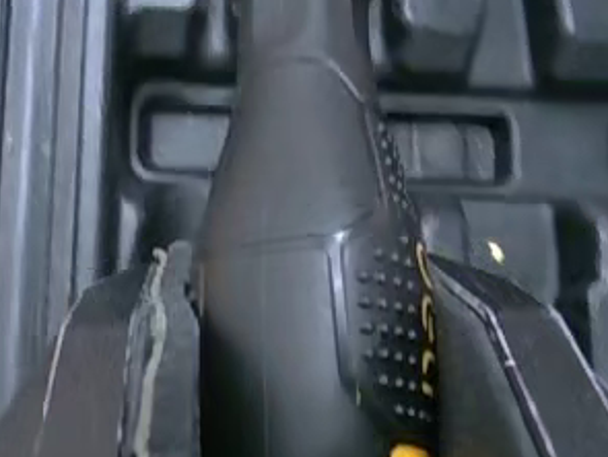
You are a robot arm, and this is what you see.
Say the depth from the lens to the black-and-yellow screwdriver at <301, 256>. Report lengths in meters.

0.082

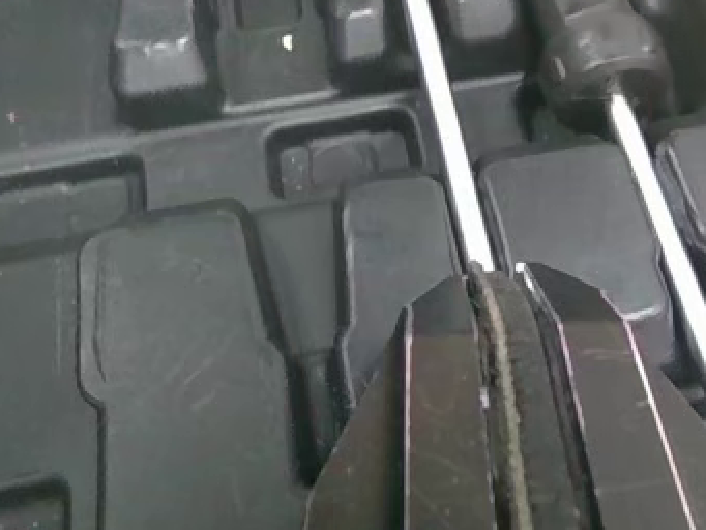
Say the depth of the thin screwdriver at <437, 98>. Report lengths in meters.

0.125

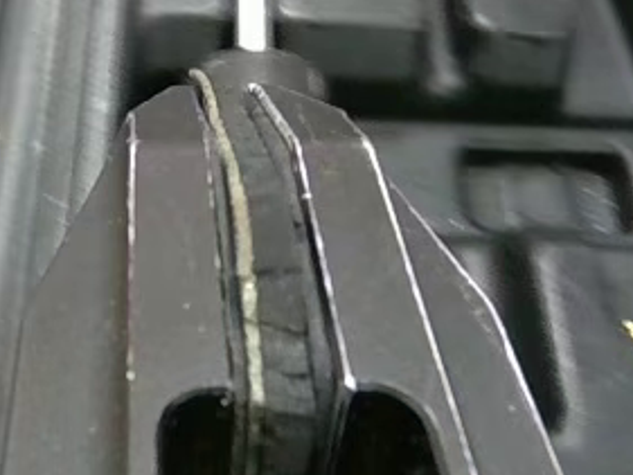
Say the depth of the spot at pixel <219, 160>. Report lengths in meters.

0.072

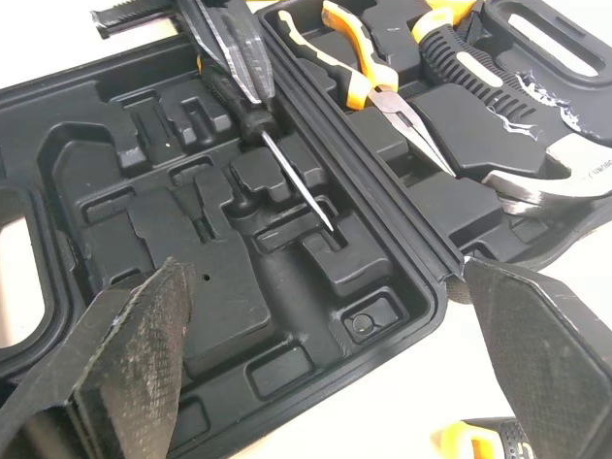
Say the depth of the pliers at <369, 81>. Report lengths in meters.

0.227

